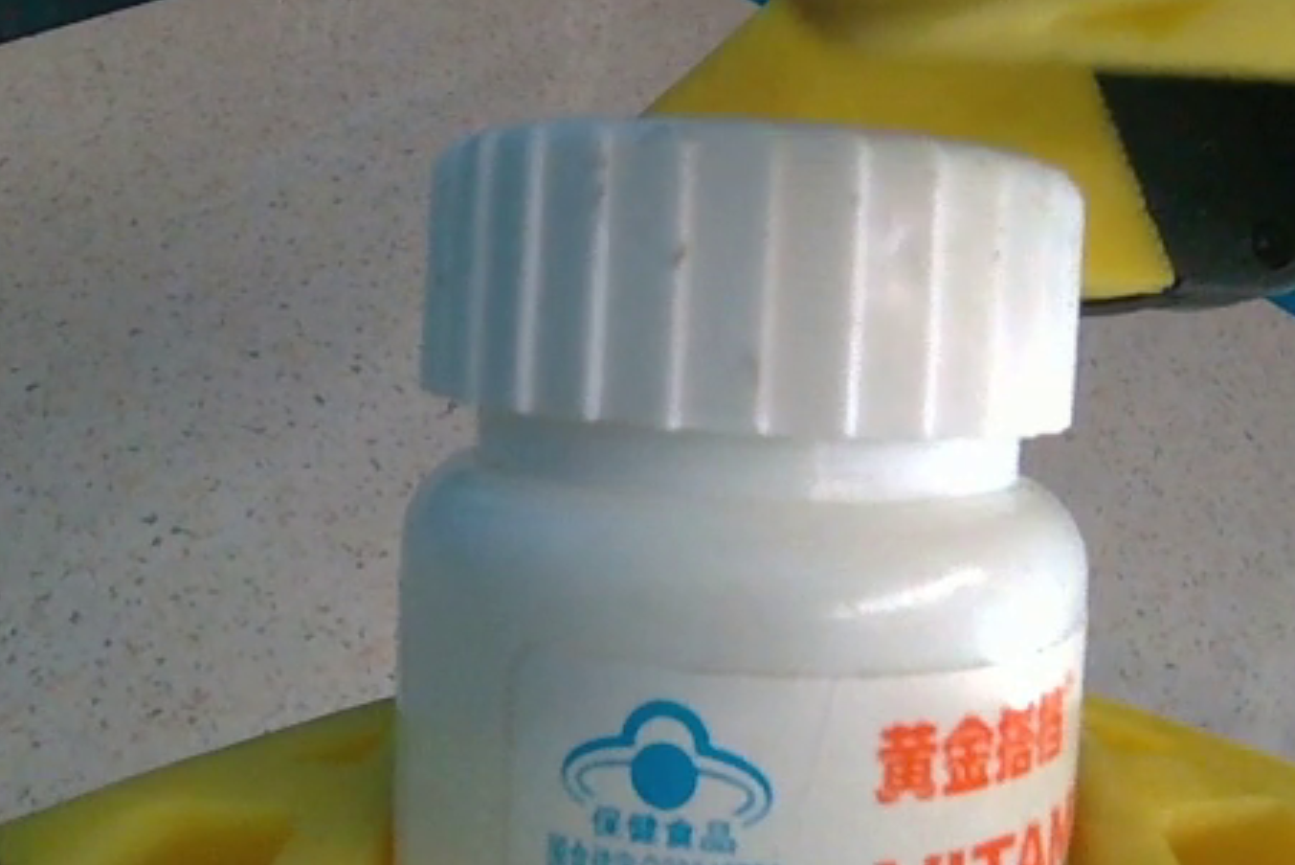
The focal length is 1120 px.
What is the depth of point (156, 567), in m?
0.34
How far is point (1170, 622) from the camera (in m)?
0.43
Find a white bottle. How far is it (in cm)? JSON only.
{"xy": [742, 593], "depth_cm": 5.3}
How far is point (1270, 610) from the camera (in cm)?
45.1
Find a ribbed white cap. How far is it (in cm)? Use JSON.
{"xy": [653, 271], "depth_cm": 5.3}
